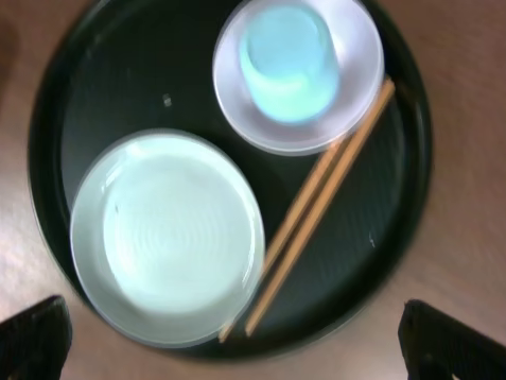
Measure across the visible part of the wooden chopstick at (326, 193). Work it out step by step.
Actual size: about 24.7 cm
Edges: (246, 333), (391, 82)
Apparent size = sqrt((391 - 246)^2 + (333 - 82)^2) = 290 px
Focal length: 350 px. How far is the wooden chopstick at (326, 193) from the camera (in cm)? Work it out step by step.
Depth = focal length * actual size / apparent size = 350 * 24.7 / 290 = 29.8 cm
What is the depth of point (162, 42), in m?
0.33
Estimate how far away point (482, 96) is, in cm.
26.7
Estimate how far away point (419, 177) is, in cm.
26.7
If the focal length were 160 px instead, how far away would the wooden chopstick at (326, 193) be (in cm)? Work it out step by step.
Depth = focal length * actual size / apparent size = 160 * 24.7 / 290 = 13.6 cm
